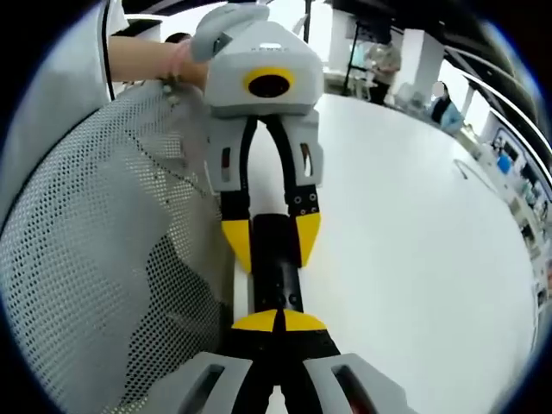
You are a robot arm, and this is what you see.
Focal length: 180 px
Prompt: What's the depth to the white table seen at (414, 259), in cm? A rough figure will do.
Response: around 17 cm

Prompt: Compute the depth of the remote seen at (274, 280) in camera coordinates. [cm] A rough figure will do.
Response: around 14 cm

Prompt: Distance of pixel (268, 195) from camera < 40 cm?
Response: yes

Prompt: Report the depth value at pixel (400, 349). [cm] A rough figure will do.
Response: around 11 cm

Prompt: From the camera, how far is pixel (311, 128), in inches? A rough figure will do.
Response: around 5 in

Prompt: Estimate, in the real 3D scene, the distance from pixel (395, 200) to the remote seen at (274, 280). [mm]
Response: around 209 mm

